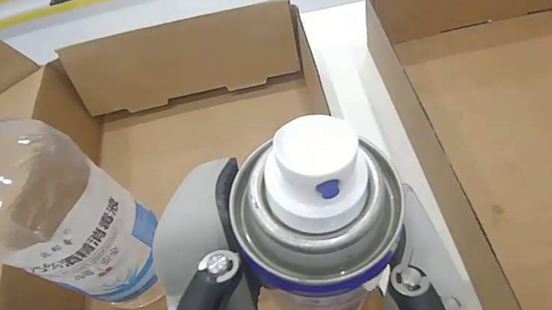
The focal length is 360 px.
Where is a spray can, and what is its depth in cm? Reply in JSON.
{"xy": [316, 199], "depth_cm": 8.9}
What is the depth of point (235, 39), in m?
0.308
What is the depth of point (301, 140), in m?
0.088
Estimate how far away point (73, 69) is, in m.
0.300
